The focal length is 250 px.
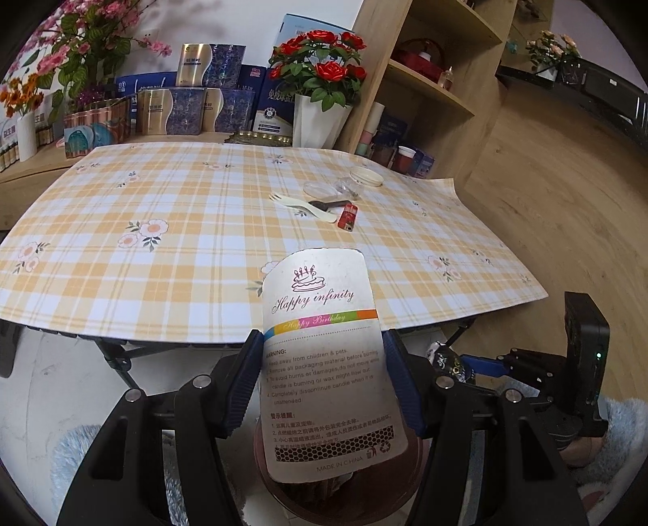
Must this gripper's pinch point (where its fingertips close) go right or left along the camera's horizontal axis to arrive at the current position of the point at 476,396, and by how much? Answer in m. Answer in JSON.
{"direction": "right", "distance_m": 0.053}

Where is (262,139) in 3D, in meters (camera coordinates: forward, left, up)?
(0.759, 0.206, 0.447)

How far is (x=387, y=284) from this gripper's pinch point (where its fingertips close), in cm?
19.6

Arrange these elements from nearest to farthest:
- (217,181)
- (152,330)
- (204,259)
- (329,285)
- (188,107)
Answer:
(329,285), (152,330), (204,259), (217,181), (188,107)

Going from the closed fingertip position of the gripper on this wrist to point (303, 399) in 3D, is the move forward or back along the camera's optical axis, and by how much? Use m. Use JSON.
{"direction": "back", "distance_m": 0.036}

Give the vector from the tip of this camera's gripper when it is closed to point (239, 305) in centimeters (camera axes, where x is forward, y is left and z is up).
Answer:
(9.0, 7.6, 0.1)

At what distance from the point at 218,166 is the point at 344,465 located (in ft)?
1.657

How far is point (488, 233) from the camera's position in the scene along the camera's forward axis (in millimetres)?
662

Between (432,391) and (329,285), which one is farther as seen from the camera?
(329,285)

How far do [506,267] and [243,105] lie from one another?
36.82 inches

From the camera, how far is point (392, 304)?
0.931 ft

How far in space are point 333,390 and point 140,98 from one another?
0.967 meters

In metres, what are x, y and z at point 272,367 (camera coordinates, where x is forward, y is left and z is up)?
(0.104, 0.022, -0.044)

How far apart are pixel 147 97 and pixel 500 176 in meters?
1.274

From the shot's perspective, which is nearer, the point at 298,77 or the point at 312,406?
the point at 312,406

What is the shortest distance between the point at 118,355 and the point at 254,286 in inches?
11.09

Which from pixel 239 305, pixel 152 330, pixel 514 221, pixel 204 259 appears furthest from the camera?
pixel 514 221

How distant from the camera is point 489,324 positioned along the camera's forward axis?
30.31 inches

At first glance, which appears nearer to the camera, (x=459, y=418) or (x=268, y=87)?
(x=459, y=418)

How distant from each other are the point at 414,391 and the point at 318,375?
43mm

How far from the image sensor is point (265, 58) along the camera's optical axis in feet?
2.213

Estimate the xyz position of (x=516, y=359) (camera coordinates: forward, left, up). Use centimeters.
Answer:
(19.0, -20.4, -9.5)

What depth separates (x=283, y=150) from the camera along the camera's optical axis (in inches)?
23.96

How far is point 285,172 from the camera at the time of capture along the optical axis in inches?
19.19

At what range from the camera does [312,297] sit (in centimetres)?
11.6

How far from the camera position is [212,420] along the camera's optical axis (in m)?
0.058

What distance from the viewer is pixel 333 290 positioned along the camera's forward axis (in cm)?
11.9
